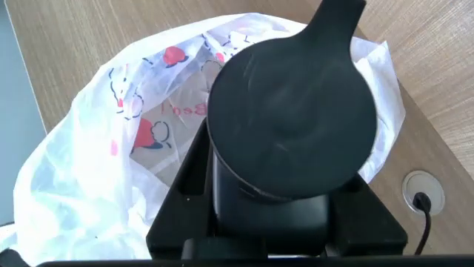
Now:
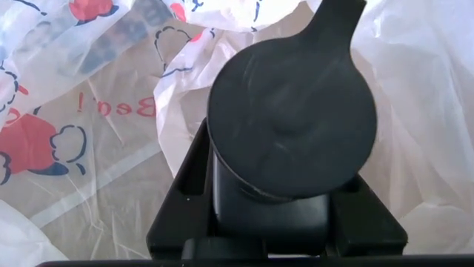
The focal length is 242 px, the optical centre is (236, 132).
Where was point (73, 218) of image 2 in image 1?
[169, 170]
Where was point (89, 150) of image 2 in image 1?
[171, 135]
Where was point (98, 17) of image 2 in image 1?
[178, 63]
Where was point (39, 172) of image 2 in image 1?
[148, 147]
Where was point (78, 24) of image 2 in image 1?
[167, 67]
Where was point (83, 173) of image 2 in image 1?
[170, 147]
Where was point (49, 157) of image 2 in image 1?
[151, 139]
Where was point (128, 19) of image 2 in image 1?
[191, 62]
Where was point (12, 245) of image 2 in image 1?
[144, 182]
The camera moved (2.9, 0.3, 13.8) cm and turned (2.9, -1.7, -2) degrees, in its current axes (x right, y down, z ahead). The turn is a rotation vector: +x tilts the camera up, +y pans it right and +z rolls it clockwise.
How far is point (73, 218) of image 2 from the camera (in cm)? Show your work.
In image 1: (169, 170)
Lens distortion: small
Without the rotation = (169, 170) rotated by (-2.9, 1.7, 2) degrees = (175, 180)
Disparity in x = 175 − 73 = 102 px
Pixels from centre = 175 − 236 = -61 px
Depth = (focal length × move right − pixels from centre × move ahead) ÷ disparity = (242 × 2.9 − (-61) × 13.8) ÷ 102 = (701.8 − (-841.8)) ÷ 102 = 1543.6 ÷ 102 = 15.1 cm
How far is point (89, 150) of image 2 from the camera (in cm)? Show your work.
In image 1: (171, 135)
Lens distortion: small
Without the rotation = (171, 135) rotated by (-2.9, 1.7, 2) degrees = (178, 145)
Disparity in x = 178 − 89 = 89 px
Pixels from centre = 178 − 236 = -58 px
Depth = (focal length × move right − pixels from centre × move ahead) ÷ disparity = (242 × 2.9 − (-58) × 13.8) ÷ 89 = (701.8 − (-800.4)) ÷ 89 = 1502.2 ÷ 89 = 16.9 cm
